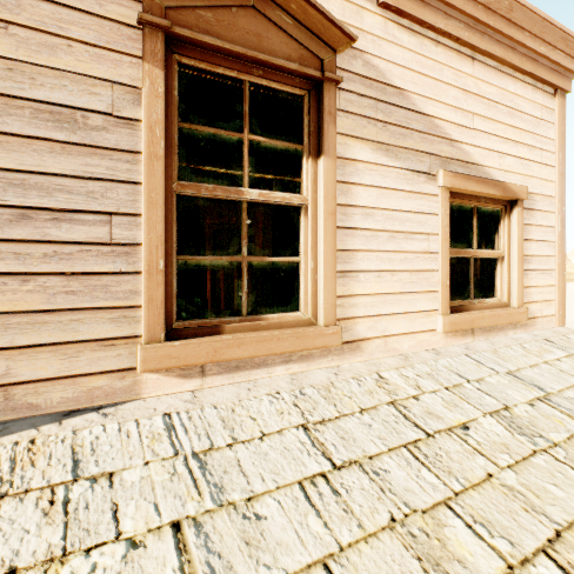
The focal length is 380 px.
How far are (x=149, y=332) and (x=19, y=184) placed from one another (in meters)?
0.91

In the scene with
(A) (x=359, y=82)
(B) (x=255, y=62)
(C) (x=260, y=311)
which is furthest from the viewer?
(C) (x=260, y=311)

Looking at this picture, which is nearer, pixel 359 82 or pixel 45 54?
pixel 45 54

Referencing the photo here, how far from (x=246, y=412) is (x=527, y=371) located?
2262 mm

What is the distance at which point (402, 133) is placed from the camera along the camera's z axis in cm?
286

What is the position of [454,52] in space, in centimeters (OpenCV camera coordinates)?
(147, -205, 311)

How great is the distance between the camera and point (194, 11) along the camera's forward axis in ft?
6.78

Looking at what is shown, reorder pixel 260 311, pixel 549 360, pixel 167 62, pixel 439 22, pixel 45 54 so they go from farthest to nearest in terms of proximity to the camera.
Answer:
pixel 260 311 → pixel 549 360 → pixel 439 22 → pixel 167 62 → pixel 45 54

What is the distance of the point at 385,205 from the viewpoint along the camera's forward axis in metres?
2.80

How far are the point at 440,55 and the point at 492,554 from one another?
341 cm

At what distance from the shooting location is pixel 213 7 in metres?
2.11

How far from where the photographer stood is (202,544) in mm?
1333

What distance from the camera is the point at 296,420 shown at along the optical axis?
79.6 inches

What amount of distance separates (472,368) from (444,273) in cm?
79

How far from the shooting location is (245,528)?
1.40m

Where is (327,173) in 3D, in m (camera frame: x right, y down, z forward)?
(0.28, -0.78, 2.51)

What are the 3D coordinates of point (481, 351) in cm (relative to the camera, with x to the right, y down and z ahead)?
(167, 54, 318)

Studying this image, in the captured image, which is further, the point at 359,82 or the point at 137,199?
the point at 359,82

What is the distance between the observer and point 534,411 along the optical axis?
2.35 metres

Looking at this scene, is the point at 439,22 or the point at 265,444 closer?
the point at 265,444

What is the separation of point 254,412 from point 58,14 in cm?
219

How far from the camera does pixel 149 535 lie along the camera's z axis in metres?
1.34

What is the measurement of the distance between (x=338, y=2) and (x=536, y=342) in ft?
11.1
